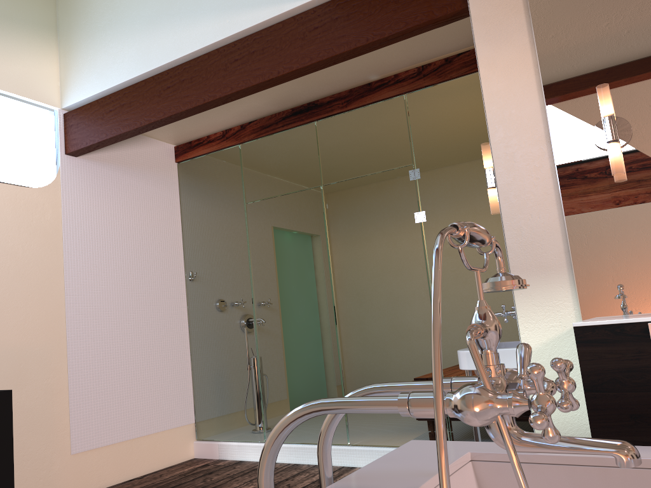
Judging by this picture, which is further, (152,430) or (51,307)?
(152,430)

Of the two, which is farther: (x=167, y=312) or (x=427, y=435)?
(x=167, y=312)

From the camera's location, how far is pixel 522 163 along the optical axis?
2223 millimetres

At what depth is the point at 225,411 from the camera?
14.0ft

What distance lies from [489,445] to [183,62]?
300 cm

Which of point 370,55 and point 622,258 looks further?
point 370,55

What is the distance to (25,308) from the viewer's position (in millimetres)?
3367

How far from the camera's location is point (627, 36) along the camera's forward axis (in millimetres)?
2069

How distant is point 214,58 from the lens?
3.16m

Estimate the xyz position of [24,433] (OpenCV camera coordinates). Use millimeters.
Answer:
(-1745, 970, 3266)

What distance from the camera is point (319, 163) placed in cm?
396

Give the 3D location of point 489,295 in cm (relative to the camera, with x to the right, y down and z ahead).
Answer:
(95, 17, 328)

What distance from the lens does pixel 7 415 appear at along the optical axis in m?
2.10

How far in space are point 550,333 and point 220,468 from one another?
8.81 ft

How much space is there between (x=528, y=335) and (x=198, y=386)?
294 cm

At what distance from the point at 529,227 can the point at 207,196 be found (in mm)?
2895

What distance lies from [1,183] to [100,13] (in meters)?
1.30

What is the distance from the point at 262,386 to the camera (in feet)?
13.4

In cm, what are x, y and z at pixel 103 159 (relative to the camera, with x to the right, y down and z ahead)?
(-159, -77, 404)

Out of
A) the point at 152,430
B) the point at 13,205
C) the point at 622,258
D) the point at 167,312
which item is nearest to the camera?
the point at 622,258

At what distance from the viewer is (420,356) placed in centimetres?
348

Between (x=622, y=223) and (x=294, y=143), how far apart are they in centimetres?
255

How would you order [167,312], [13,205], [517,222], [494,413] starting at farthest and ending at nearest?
[167,312] → [13,205] → [517,222] → [494,413]
